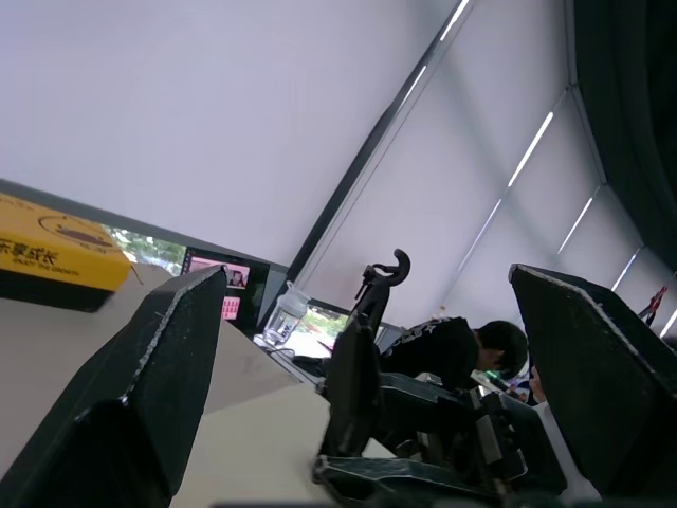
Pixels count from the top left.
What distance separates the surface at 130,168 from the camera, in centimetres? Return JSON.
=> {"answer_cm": 84.5}
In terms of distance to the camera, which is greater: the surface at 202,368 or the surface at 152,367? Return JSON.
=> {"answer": "surface at 202,368"}
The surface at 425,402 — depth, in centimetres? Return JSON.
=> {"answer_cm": 18.5}
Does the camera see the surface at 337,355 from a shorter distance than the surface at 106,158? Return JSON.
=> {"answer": true}
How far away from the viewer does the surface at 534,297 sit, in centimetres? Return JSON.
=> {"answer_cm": 9.2}
